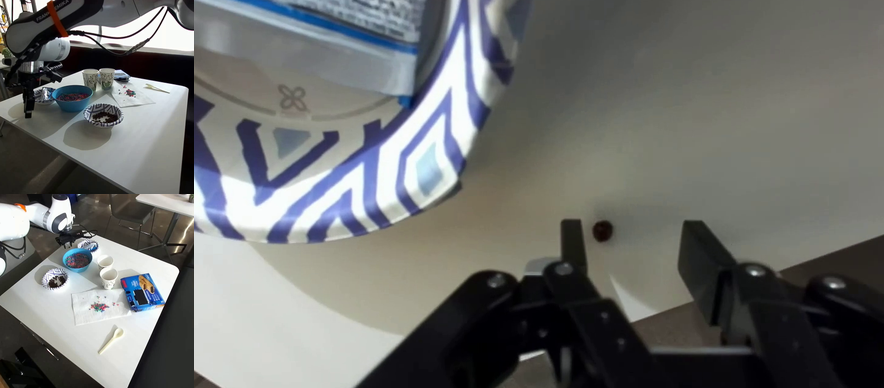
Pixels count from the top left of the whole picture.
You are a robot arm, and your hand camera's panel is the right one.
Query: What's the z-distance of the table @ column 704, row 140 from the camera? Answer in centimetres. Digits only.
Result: 16.1
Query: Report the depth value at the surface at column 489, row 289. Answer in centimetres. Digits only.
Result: 11.4
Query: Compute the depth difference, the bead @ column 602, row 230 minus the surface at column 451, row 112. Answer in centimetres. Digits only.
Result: 5.6
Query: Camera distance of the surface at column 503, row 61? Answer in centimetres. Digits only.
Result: 11.1
